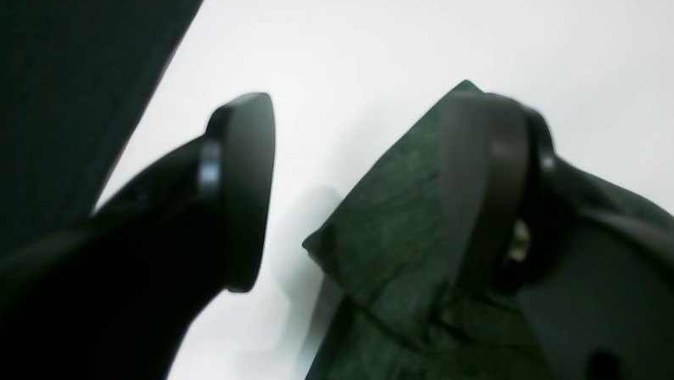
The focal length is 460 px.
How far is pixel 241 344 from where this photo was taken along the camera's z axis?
0.17 metres

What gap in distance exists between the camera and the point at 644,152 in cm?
17.3

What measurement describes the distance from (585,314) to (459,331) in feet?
0.32

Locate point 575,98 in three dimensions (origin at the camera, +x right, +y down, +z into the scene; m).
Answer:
(0.098, -0.038, 0.180)

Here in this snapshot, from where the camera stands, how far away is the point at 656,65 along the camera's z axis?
0.18 metres

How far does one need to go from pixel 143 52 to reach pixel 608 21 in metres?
0.20

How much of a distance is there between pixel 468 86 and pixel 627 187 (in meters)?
0.07

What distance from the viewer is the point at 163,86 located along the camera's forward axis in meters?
0.20

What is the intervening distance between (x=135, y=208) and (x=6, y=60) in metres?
0.18

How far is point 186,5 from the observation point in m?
0.20

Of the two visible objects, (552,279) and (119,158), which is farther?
(119,158)

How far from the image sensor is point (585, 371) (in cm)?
7.2

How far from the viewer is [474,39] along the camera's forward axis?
189 millimetres

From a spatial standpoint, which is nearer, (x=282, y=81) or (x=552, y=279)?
(x=552, y=279)

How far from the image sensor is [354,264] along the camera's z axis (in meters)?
0.17

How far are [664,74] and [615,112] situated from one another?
28 mm

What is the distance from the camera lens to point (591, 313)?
0.07m

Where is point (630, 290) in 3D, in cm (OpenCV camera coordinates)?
(4.0, 1.4, 6.1)

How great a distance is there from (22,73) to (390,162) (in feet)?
0.53

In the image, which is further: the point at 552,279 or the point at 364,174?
the point at 364,174

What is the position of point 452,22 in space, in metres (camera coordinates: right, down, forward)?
(0.050, -0.072, 0.191)
